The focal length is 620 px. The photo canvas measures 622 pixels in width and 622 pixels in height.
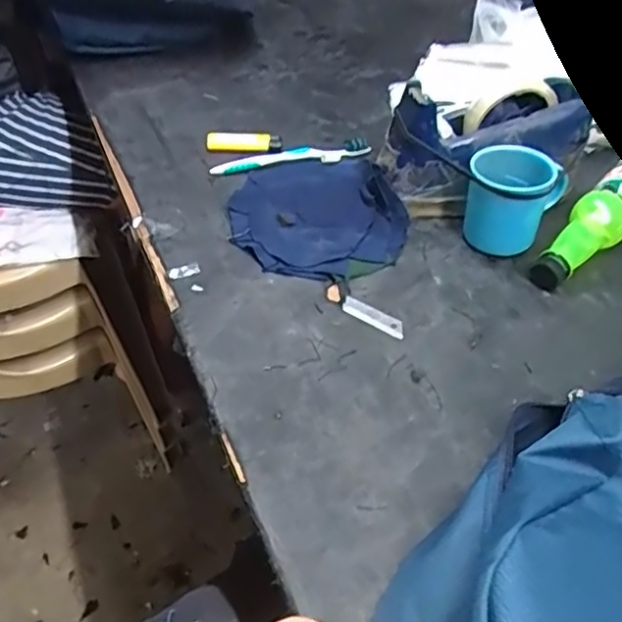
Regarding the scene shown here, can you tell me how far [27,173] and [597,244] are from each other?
694mm

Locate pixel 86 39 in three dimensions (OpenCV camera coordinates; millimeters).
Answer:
(-273, -330, 759)

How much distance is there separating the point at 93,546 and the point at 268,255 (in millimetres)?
881

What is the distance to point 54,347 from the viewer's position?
92.9 cm

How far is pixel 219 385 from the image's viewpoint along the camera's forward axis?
1.561 feet

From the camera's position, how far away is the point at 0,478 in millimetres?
1284

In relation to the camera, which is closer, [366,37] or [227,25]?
[227,25]

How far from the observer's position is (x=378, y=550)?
40.0 cm

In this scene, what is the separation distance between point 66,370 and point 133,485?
1.334ft

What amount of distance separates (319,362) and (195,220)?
0.201 meters

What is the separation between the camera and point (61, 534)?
120.4cm

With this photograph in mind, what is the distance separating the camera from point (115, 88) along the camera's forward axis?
0.741 meters

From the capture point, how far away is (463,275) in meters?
0.581

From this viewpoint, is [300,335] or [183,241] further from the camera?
[183,241]

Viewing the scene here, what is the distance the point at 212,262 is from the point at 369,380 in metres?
0.182

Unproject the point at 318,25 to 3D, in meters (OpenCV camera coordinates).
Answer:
(0.011, -0.409, 0.892)

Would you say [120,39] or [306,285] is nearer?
[306,285]

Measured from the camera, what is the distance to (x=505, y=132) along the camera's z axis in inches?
23.26

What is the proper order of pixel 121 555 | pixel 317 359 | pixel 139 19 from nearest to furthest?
pixel 317 359, pixel 139 19, pixel 121 555

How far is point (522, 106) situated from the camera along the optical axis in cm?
59.3

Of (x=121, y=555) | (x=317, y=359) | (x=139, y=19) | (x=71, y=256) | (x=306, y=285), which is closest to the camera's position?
(x=317, y=359)

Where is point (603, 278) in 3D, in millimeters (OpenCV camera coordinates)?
(278, -31, 592)

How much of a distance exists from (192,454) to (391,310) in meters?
0.907
